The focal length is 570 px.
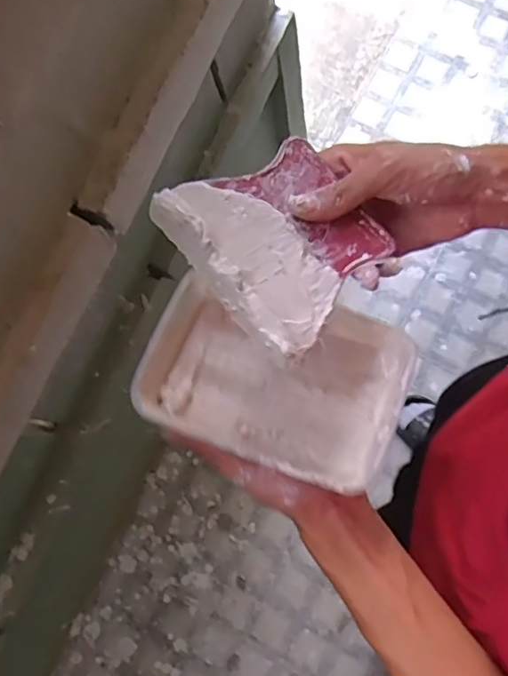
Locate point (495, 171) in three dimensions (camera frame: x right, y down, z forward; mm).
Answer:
(149, -103, 342)

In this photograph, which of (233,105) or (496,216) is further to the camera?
(233,105)

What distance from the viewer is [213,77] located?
93.1 centimetres

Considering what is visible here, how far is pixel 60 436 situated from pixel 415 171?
2.474 ft

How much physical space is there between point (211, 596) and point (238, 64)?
1.185 m

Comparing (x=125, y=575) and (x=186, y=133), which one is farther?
(x=125, y=575)

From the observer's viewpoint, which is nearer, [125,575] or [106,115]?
[106,115]

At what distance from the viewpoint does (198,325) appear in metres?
0.412

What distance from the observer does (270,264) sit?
13.03 inches

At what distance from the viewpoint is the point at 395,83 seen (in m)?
1.589

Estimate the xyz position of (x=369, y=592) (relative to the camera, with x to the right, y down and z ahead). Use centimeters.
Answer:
(7.6, 16.6, 37.6)

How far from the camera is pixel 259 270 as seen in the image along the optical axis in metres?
0.331

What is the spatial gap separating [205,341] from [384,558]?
0.630ft

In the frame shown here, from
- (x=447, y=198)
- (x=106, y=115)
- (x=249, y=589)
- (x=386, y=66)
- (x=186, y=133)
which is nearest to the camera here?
(x=447, y=198)

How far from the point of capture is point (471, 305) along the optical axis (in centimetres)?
146.6

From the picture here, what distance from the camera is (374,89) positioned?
159.4 centimetres

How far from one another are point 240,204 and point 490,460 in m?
0.265

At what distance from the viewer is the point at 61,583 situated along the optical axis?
1.424 m

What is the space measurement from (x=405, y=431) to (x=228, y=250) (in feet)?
3.874

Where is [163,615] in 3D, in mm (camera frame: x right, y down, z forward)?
(-215, 667, 1423)

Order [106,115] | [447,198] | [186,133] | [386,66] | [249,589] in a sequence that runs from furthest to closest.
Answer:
[386,66] > [249,589] > [186,133] > [106,115] > [447,198]

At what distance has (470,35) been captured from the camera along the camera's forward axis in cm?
160.2

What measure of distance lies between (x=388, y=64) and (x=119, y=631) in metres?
1.649
